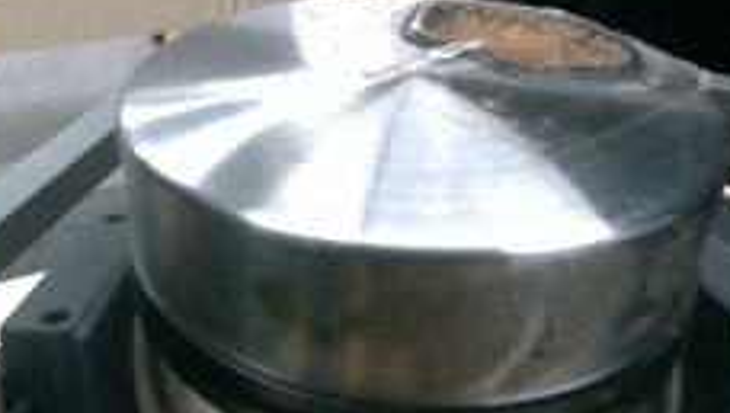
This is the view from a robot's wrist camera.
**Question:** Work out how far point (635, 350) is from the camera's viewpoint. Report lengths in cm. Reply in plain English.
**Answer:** Its depth is about 6.7 centimetres.

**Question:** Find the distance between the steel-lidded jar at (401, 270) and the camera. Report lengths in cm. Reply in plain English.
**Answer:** The depth is 5.6 centimetres.

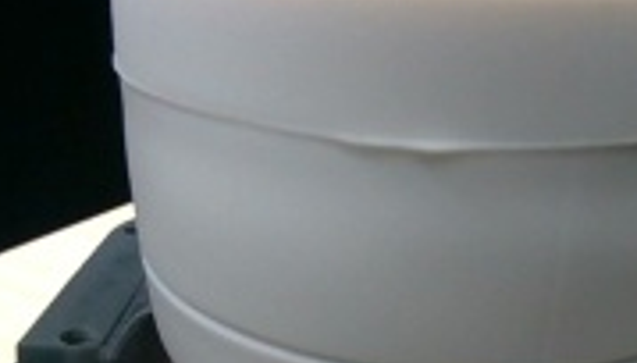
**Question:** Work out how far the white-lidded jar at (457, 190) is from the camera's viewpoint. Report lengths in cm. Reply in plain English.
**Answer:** Its depth is about 5.4 centimetres.

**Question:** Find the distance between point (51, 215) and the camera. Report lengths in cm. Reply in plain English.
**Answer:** The depth is 161.6 centimetres.

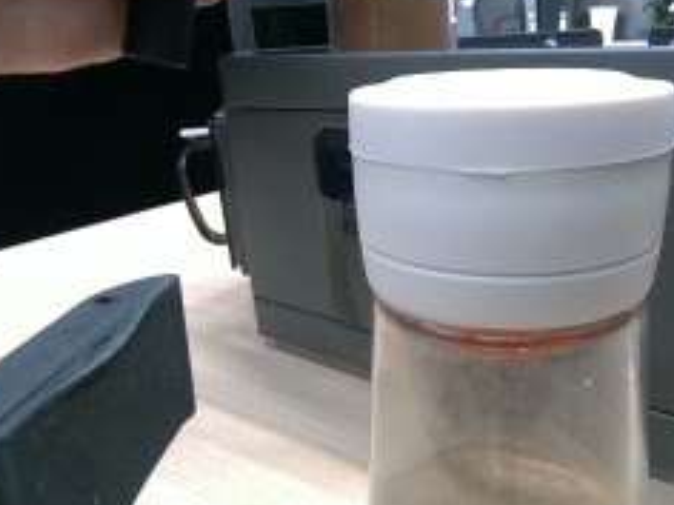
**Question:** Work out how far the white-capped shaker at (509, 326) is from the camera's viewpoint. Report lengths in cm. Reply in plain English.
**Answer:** Its depth is about 9.4 centimetres.

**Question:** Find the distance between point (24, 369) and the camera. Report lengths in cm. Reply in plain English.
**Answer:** The depth is 7.3 centimetres.

